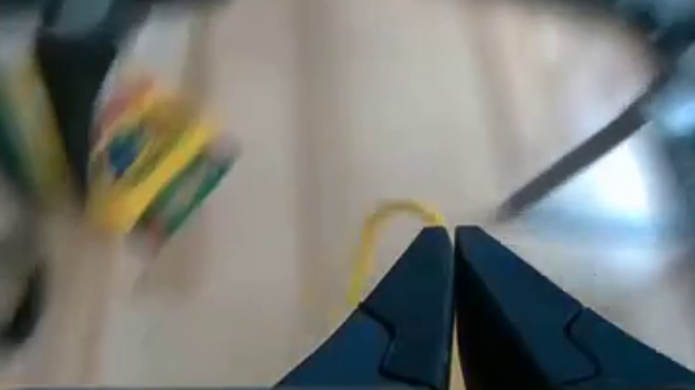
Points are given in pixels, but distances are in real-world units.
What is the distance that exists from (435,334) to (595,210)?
406 millimetres

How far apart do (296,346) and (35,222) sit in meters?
0.132

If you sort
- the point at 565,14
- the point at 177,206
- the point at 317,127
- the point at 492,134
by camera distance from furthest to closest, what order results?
1. the point at 565,14
2. the point at 492,134
3. the point at 317,127
4. the point at 177,206

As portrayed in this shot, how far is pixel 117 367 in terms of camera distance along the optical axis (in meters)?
0.285

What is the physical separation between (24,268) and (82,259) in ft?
0.076

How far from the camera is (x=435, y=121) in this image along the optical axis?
1.378 feet

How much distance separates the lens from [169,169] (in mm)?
325

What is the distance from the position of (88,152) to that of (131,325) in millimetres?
79

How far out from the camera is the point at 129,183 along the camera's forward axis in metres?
0.313

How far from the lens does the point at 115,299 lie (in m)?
0.297

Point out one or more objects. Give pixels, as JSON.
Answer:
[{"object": "yellow band", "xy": [393, 222]}]

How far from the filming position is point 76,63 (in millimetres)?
247

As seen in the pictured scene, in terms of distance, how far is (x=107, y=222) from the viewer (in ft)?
1.012

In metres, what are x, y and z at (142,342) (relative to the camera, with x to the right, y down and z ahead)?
(-0.090, 0.065, 0.293)

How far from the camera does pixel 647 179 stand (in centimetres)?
47.7

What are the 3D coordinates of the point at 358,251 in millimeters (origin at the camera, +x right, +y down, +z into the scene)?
(7, 31, 353)

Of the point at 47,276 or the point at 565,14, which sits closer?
the point at 47,276

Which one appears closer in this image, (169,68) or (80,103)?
(80,103)
